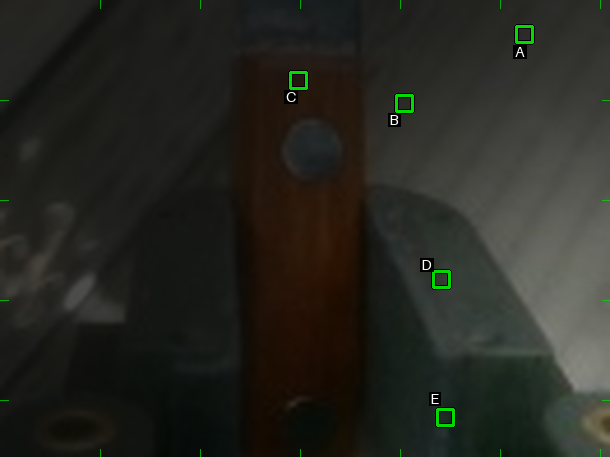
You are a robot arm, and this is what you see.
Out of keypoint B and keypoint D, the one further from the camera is keypoint B.
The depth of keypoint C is 8.4 cm.
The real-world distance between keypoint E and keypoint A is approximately 22.0 cm.
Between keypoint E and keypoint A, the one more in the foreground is keypoint E.
